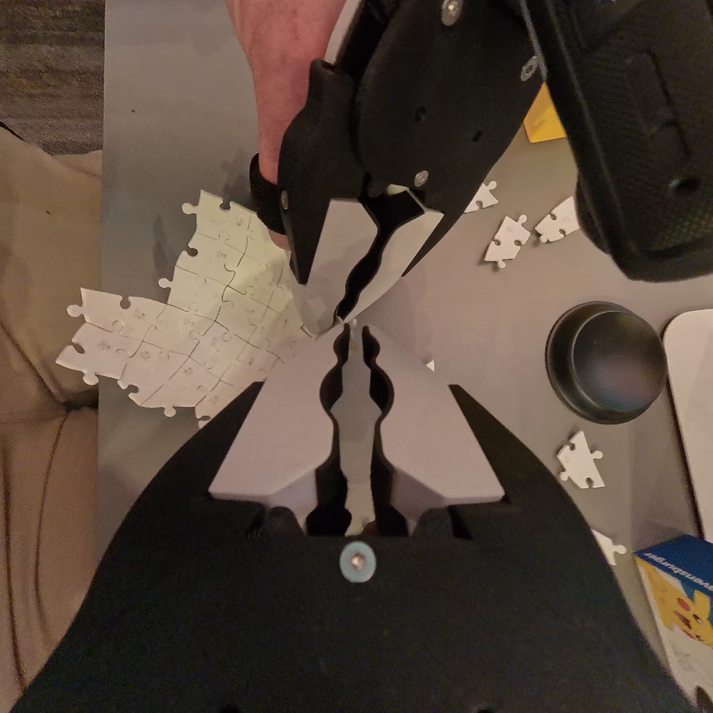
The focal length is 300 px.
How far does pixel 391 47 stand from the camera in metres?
0.071

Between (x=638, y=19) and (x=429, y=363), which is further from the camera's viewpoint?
(x=429, y=363)

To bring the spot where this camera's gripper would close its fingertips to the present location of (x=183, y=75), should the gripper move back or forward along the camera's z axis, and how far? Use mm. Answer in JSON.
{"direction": "forward", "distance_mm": 66}

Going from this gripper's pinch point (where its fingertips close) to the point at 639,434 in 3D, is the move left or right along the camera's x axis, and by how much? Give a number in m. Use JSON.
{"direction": "right", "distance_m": 0.207}

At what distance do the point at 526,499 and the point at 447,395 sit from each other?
0.034 m

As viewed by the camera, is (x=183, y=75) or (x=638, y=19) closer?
(x=638, y=19)

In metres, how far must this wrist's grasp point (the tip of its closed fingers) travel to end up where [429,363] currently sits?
0.079

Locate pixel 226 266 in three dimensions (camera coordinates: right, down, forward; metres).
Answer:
(-0.080, -0.055, 0.184)

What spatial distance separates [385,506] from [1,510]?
261 millimetres

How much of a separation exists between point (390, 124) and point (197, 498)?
109 mm

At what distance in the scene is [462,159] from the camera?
110 mm

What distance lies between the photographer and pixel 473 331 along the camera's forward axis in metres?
0.219

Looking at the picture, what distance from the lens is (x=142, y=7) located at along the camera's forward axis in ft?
0.724

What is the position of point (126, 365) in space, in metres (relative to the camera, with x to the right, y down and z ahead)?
(-0.116, 0.004, 0.151)

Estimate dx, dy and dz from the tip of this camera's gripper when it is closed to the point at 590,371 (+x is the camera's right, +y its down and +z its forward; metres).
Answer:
(0.162, 0.025, 0.056)

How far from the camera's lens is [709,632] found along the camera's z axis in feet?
0.562

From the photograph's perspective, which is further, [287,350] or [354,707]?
[287,350]

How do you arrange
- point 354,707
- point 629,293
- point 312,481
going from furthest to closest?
point 629,293
point 312,481
point 354,707

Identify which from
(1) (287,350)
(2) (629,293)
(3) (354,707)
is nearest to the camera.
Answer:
(3) (354,707)

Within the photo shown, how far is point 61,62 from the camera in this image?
3.010 feet

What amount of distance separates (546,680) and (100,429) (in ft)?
0.791

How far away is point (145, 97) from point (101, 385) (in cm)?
20.6

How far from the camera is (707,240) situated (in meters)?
0.046

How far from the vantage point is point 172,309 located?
17.2 cm

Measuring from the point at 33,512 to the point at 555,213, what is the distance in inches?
17.44

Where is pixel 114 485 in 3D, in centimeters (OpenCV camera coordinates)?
(-15.2, 8.1, 18.8)

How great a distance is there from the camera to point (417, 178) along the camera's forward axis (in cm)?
10.8
